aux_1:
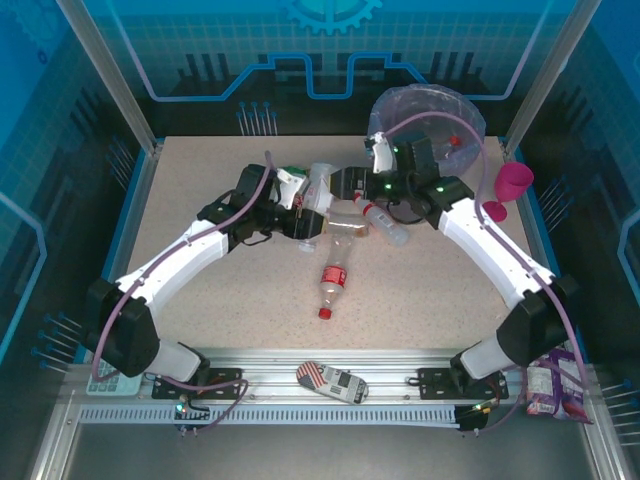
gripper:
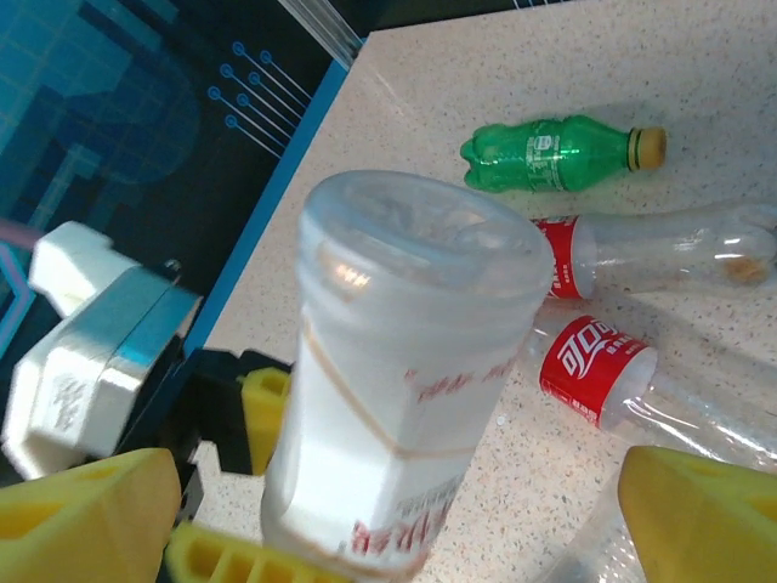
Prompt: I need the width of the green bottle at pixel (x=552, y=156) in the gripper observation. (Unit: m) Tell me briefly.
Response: Just about 0.056 metres.

